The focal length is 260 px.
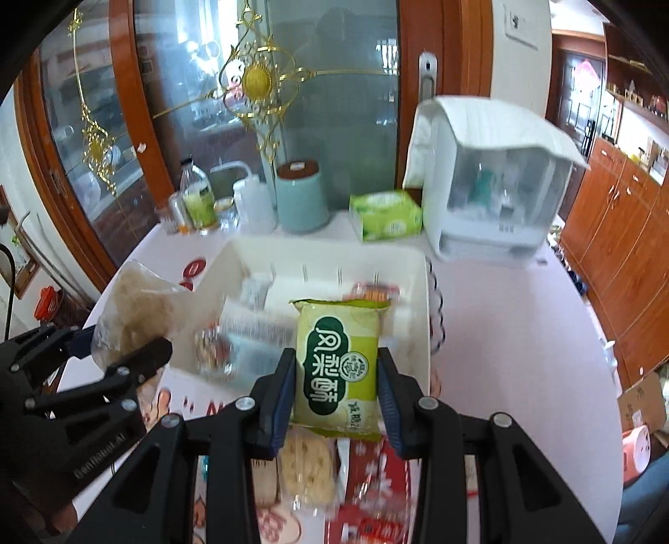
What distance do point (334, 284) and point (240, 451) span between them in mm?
385

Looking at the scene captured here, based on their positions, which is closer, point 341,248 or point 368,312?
point 368,312

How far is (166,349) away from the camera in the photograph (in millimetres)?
134

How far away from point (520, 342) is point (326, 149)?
556 millimetres

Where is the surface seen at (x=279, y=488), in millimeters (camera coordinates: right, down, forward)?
(-64, 230, 222)

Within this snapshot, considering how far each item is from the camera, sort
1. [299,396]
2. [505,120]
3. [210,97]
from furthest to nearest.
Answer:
1. [210,97]
2. [505,120]
3. [299,396]

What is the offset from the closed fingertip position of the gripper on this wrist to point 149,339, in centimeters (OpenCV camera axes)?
(-12.0, -0.4, 0.1)

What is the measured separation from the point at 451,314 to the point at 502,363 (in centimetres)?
11.8

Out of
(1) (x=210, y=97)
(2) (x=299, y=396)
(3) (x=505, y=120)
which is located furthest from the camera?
(1) (x=210, y=97)

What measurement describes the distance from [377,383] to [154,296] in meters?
0.138

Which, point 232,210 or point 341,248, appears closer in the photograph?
point 341,248

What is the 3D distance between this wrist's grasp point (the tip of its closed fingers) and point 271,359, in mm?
208

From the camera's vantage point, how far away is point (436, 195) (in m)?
0.397

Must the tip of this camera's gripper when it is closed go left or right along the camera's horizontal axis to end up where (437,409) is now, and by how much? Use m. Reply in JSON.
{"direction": "right", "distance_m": 0.032}

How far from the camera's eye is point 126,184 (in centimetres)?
109.5

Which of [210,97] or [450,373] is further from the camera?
[210,97]

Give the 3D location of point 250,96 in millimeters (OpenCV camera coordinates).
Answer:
(-183, -415, 415)

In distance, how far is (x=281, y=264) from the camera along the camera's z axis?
1.411ft

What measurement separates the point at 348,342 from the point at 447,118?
1.137 feet

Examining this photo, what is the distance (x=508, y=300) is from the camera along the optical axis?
1.285 ft

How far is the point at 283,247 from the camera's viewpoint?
15.86 inches

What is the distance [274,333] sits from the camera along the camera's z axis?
1.091 ft

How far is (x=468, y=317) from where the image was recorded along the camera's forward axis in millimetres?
378

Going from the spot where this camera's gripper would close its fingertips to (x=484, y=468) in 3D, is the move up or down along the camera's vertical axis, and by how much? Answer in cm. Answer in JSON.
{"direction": "down", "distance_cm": 1.8}

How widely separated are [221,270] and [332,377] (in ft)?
1.114

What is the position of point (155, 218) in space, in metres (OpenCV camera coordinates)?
(-1.273, -0.491, 1.433)

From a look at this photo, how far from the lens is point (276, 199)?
518 millimetres
